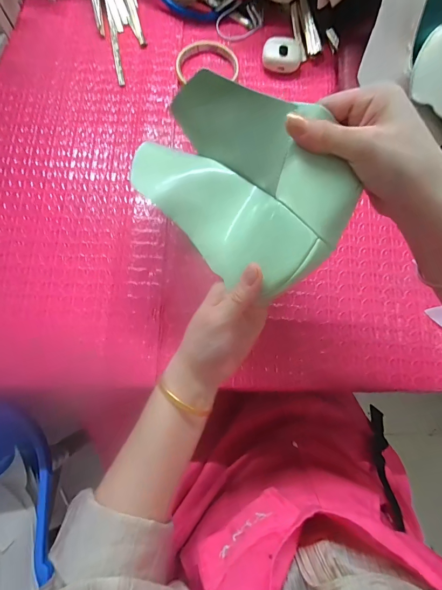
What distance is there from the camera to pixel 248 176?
246 millimetres

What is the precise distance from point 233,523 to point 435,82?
0.527 m

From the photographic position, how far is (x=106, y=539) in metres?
0.225

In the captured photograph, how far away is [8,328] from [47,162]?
21.5cm

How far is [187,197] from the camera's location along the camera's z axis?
25.0 centimetres

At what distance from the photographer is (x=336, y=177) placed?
0.200 m

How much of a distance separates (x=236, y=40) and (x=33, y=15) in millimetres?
300

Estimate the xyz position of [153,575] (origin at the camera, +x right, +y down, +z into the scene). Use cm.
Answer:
(-5.2, 21.8, 23.9)

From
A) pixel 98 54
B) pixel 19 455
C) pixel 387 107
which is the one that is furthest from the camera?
pixel 19 455

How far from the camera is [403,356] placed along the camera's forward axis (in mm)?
345

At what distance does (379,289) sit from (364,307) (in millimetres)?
31

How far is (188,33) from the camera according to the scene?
44.8 centimetres

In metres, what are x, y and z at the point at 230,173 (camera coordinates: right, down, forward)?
(0.008, -0.100, 0.252)

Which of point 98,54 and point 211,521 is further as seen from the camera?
point 98,54

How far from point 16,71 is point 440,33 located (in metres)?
0.535

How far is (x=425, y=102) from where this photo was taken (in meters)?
0.360

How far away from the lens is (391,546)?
22.9cm

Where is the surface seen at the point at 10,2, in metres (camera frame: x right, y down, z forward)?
(-0.294, -0.408, 0.428)

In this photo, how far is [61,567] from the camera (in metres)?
0.229

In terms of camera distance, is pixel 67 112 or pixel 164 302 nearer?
pixel 164 302

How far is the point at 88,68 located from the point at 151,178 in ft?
1.017

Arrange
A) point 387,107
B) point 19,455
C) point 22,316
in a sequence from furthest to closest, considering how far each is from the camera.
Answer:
point 19,455
point 22,316
point 387,107

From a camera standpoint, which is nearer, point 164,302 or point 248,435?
point 164,302
